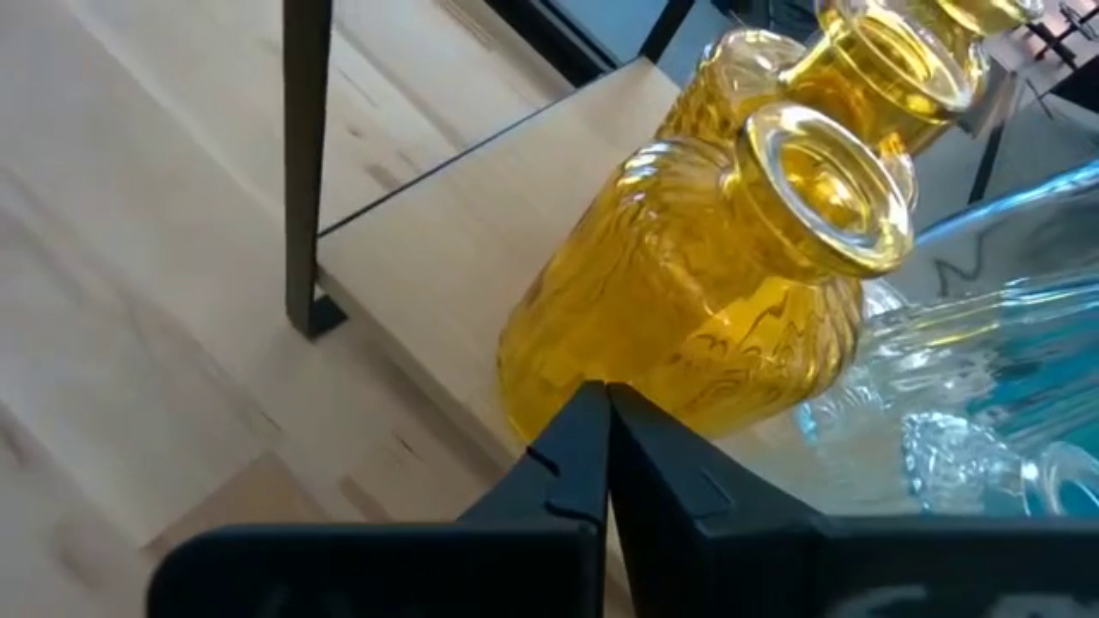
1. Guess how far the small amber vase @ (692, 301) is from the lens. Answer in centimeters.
10.6 centimeters
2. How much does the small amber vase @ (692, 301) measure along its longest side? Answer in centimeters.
10.2 centimeters
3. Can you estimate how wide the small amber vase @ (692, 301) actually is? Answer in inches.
2.4 inches
